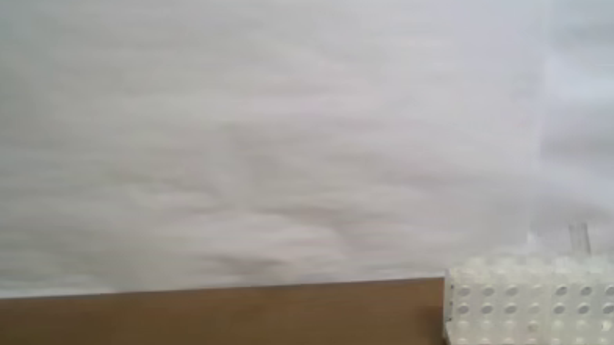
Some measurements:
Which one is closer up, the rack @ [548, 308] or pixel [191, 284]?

rack @ [548, 308]

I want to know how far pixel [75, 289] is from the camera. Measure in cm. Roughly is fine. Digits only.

69

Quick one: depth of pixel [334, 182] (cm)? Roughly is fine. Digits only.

65

